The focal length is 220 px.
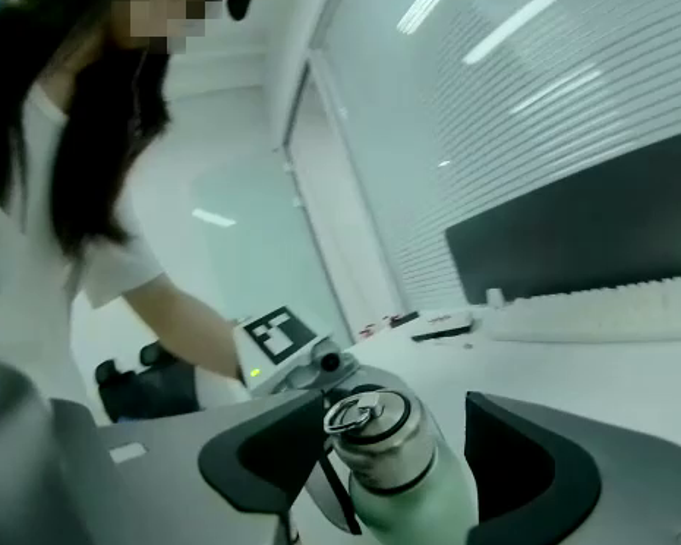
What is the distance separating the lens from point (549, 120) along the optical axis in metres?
0.263

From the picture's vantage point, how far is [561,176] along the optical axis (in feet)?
0.919

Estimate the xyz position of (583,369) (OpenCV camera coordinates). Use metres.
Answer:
(0.281, 0.117, 0.148)

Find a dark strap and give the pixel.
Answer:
(337,492)

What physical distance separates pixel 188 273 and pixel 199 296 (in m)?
0.197

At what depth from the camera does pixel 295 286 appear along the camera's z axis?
1707 millimetres

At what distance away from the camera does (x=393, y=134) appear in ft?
2.217

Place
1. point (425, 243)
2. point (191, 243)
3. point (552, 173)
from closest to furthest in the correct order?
point (552, 173) → point (425, 243) → point (191, 243)

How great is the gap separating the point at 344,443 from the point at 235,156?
2164 millimetres

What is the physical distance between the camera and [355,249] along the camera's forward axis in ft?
6.697

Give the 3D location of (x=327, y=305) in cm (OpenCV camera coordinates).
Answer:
(-10.5, 25.3, 172.2)

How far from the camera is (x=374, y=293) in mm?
2028

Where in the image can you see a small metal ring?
(347,416)

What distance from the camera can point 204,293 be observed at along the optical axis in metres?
1.597

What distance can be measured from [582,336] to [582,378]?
8.2 centimetres

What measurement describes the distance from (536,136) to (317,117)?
2.222 m

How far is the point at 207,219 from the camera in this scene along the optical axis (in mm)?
1654

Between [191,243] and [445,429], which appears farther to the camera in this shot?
[191,243]

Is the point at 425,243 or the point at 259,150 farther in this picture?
the point at 259,150
